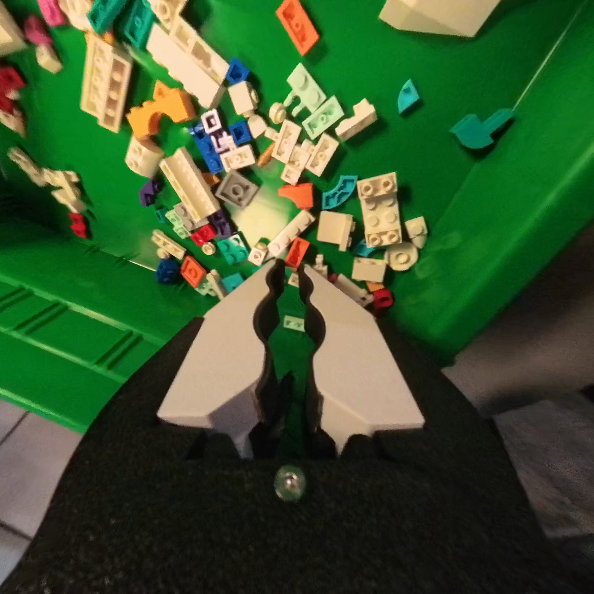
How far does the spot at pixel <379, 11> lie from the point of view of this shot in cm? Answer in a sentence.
I'd estimate 9.6 centimeters.
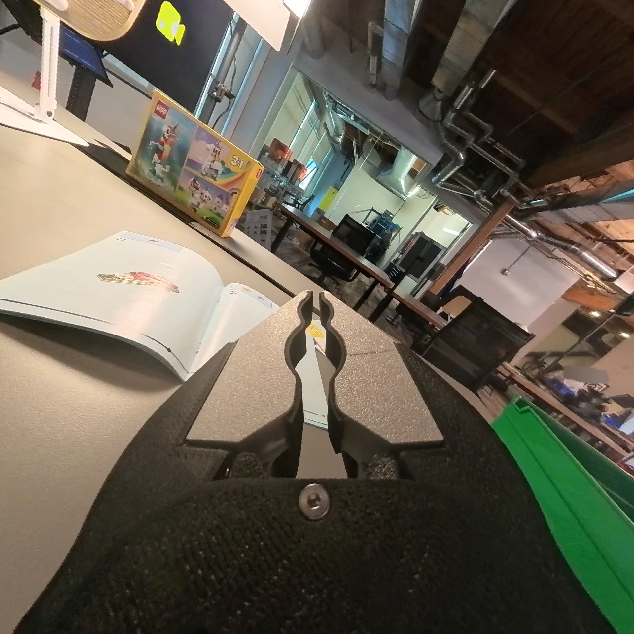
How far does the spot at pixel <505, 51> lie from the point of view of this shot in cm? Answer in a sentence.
I'd estimate 287.4 centimeters.
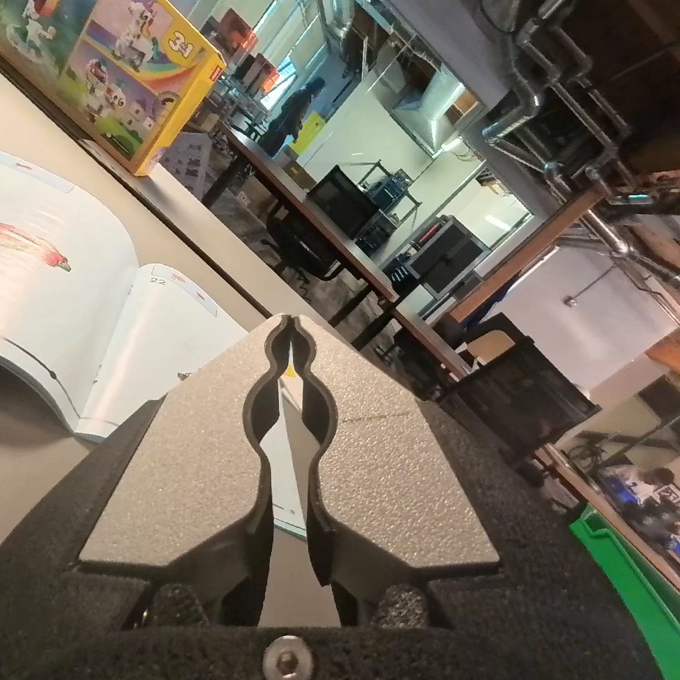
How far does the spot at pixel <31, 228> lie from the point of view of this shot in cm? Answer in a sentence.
I'd estimate 20.1 centimeters.
